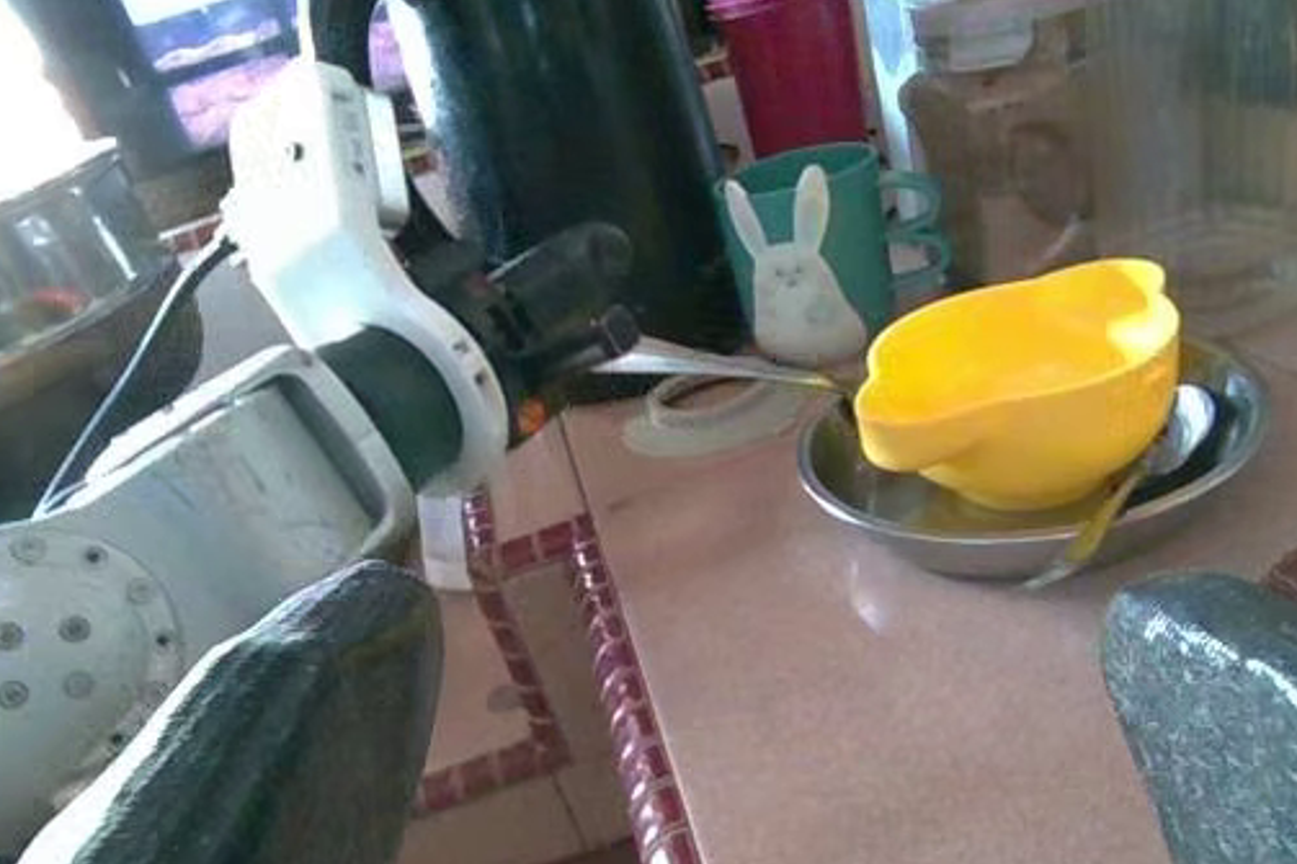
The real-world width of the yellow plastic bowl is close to ten centimetres.
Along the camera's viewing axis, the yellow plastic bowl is thirty-eight centimetres out.
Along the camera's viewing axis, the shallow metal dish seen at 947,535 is thirty-three centimetres out.
